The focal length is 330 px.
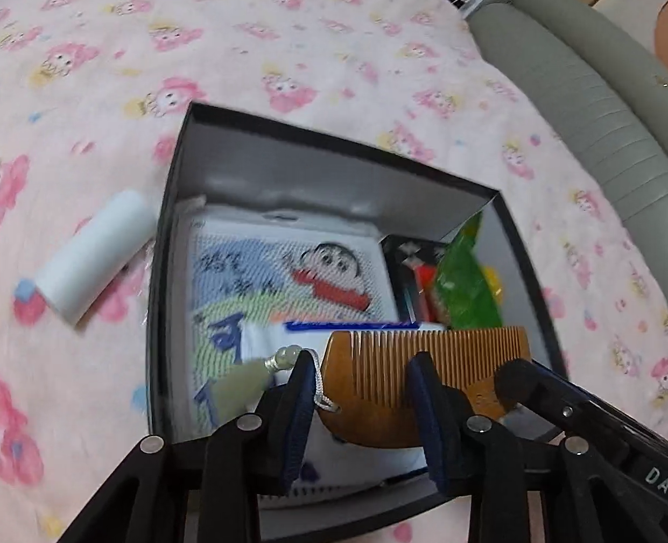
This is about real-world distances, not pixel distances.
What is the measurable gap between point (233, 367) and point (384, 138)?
0.361 m

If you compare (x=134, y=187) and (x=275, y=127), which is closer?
(x=275, y=127)

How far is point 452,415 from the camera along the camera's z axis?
0.266ft

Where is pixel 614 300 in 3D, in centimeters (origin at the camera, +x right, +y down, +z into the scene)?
(46.2, 4.7, 40.2)

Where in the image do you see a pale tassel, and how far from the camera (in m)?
(246, 383), 0.173 m

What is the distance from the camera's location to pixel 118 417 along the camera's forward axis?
161 mm

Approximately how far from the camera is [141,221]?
0.650ft

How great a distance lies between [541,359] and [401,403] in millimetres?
198

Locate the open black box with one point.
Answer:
(171,227)

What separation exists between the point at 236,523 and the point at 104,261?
0.631ft

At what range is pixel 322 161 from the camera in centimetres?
23.6

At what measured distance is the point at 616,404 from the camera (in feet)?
0.931

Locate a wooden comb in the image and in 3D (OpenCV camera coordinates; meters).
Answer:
[373,415], at (0.016, 0.059, 0.126)

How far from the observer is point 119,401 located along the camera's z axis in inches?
6.51

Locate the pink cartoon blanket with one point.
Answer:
(42, 87)

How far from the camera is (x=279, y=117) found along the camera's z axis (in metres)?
0.353

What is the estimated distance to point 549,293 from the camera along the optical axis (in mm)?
369

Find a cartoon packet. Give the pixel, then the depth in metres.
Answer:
(279, 270), 0.226 metres

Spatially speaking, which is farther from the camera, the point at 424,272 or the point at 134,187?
the point at 424,272

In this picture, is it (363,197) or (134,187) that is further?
(363,197)

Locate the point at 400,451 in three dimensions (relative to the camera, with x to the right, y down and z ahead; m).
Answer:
(0.037, 0.105, 0.170)

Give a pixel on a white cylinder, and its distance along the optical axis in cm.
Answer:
[96, 257], 17.3 cm

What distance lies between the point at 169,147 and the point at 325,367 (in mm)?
245
